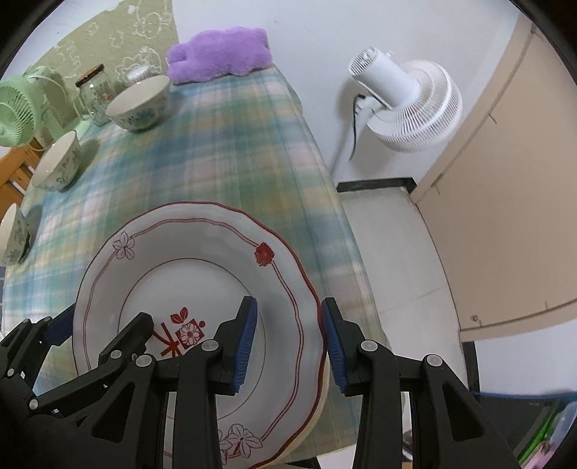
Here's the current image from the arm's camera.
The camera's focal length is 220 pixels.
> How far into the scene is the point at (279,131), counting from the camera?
about 286 mm
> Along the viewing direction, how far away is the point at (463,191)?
about 746 mm
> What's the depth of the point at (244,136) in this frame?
about 280 mm
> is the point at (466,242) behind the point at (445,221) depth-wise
no
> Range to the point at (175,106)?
about 316 mm
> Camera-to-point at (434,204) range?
about 964 mm
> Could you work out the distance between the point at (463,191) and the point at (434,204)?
about 221 mm
